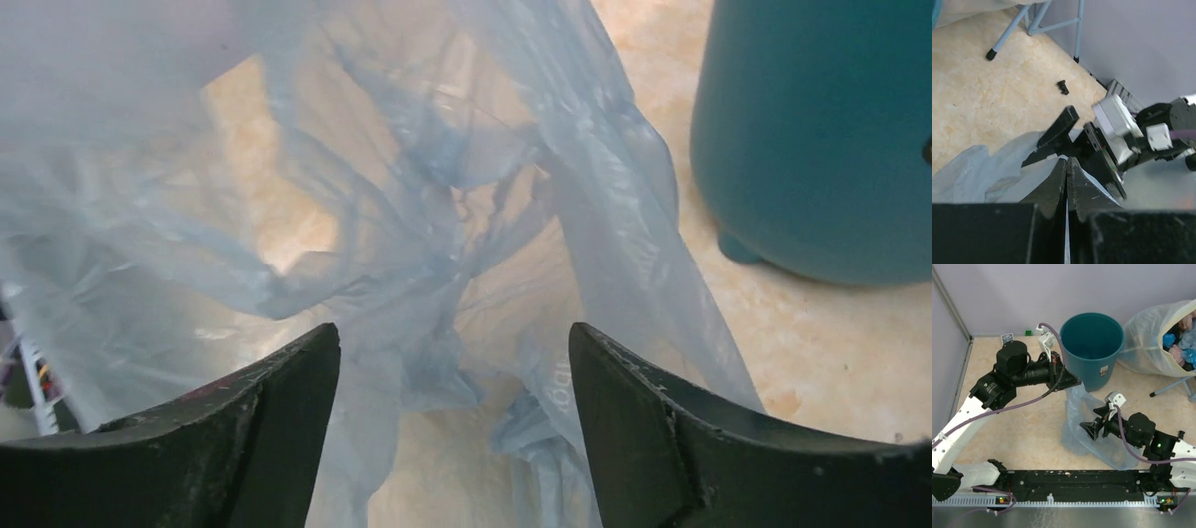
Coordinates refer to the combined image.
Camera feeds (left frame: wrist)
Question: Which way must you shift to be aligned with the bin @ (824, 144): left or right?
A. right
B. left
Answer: A.

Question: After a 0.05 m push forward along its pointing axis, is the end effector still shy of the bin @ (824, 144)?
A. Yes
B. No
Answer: A.

